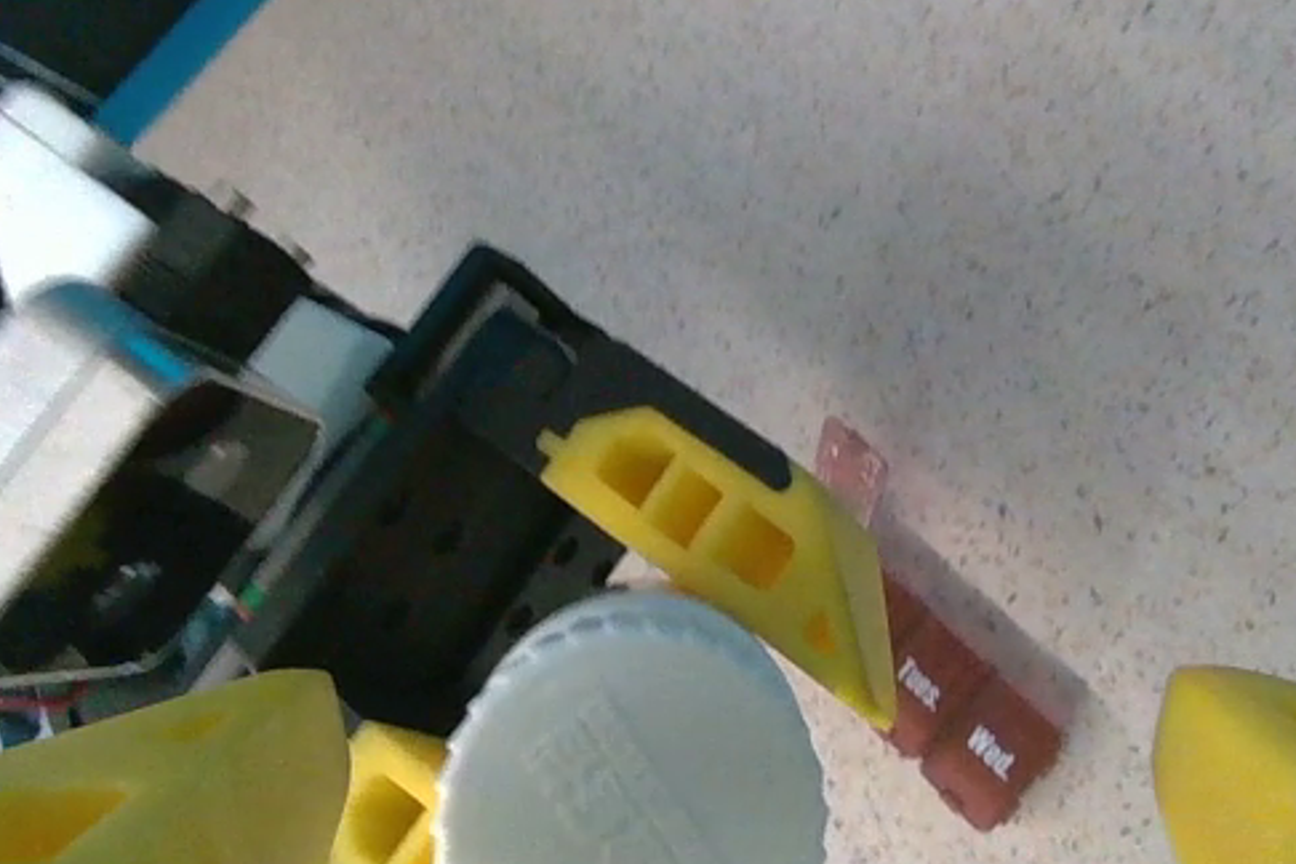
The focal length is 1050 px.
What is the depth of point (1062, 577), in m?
0.341
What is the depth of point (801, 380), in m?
0.402
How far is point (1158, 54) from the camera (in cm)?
38.9
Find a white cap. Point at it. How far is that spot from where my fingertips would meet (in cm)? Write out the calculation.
Where the fingertips would meet: at (747, 721), depth ≈ 9.3 cm
White cap: at (630, 809), depth ≈ 10.8 cm
Forward = object depth − fingertip depth = 10.8 − 9.3 = 1.5 cm
Right of the fingertips ≈ -1.2 cm
Down from the fingertips ≈ 1.5 cm
Straight-line distance = √(forward² + right² + down²) = √(1.5² + (-1.2)² + 1.5²) = 2.4 cm
